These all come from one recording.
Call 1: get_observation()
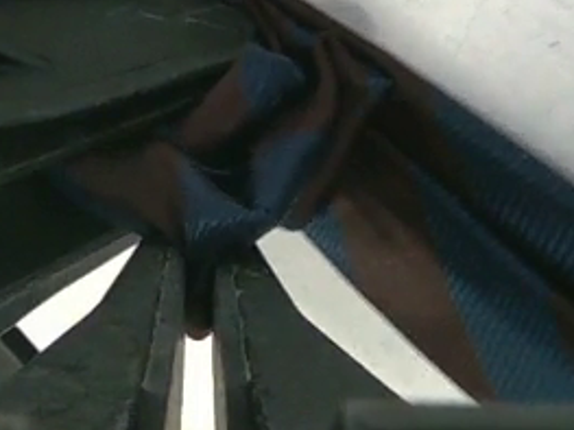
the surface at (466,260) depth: 5.9 inches.
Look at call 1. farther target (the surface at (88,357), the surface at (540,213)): The surface at (540,213).
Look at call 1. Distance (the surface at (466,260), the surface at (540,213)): 0.6 inches.
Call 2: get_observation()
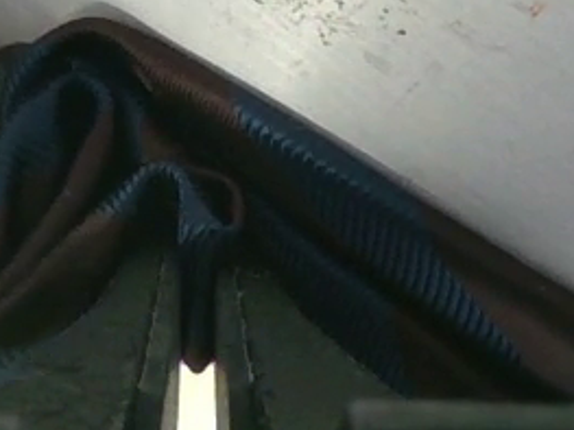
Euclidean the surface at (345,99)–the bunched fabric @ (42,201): 1.9 inches.
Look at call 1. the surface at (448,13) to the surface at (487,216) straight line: 1.2 inches.
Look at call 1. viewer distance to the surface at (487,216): 5.7 inches.
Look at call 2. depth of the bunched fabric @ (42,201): 5.3 inches.
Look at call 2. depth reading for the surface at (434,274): 4.6 inches.
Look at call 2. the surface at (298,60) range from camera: 4.4 inches.
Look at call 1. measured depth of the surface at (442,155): 5.8 inches.
